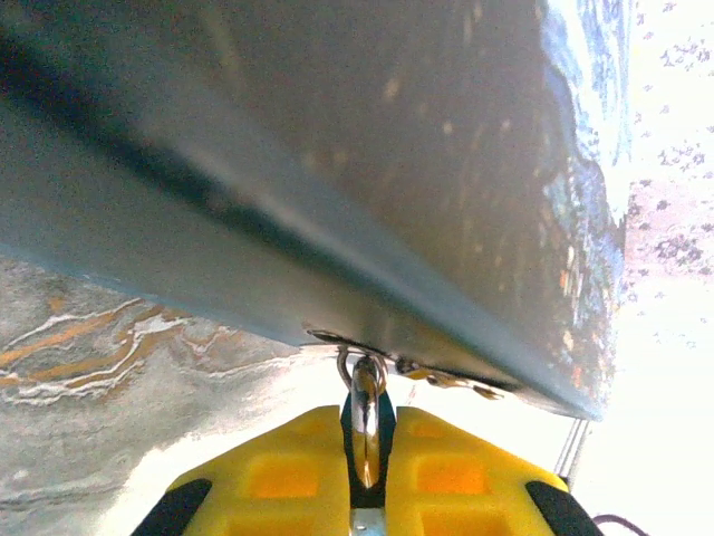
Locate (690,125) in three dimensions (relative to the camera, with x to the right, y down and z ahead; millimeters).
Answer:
(394, -172, 520)

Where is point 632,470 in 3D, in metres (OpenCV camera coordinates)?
(0.387, 0.289, 0.621)

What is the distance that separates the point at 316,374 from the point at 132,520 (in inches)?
2.31

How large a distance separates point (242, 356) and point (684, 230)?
615 millimetres

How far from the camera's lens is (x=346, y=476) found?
63 millimetres

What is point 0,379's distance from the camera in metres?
0.069

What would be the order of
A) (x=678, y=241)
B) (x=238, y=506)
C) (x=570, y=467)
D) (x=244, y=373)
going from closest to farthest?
(x=238, y=506) < (x=244, y=373) < (x=570, y=467) < (x=678, y=241)

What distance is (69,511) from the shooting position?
0.078m

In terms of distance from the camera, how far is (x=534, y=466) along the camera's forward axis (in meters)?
0.066

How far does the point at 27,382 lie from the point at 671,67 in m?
0.673

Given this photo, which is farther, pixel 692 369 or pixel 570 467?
pixel 692 369

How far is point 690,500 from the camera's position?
587mm

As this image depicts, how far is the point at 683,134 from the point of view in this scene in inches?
20.67

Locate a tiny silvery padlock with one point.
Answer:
[365,391]

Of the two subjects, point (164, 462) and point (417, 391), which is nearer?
point (164, 462)

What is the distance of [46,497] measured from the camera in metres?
0.075

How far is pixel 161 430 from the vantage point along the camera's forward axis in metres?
0.092
